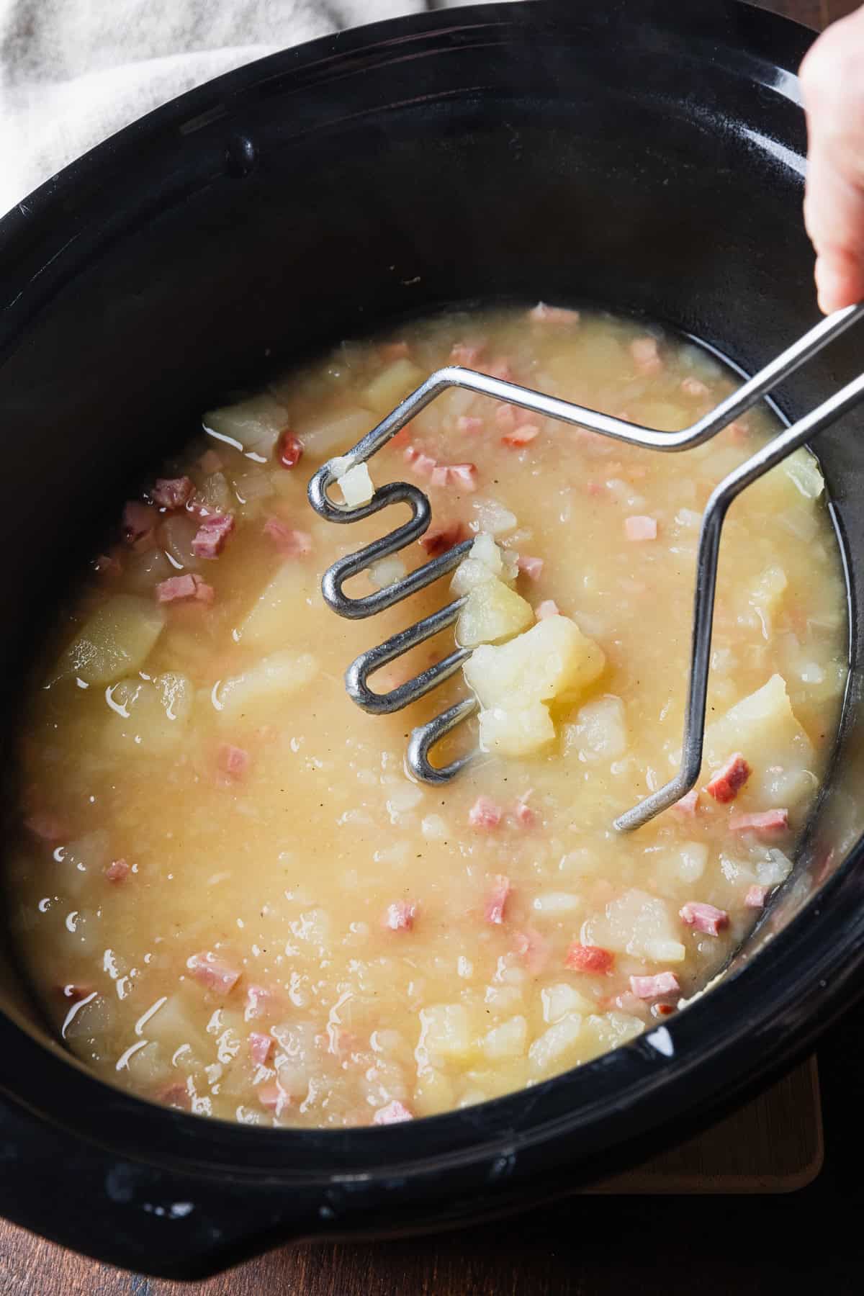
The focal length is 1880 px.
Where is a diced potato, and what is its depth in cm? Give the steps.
Position in the image: (535, 665)
Edge pixels: (468, 682), (600, 648)
Size in the image = sqrt((600 - 468)^2 + (682 - 648)^2) = 136 px
Real size ≈ 3.3 cm
Depth = focal length * real size / size in the image = 1880 * 3.3 / 136 = 45.6 cm
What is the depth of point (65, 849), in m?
0.458
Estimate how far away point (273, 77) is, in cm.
47.2
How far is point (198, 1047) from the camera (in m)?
0.426
